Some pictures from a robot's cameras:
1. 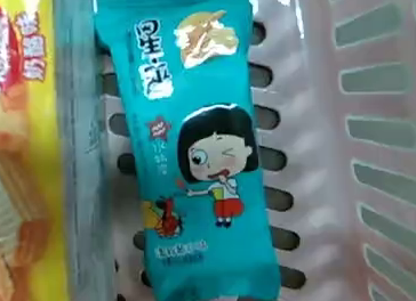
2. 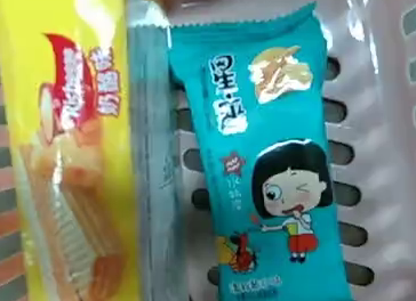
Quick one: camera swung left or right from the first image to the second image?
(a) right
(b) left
b
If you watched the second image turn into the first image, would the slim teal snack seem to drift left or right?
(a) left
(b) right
a
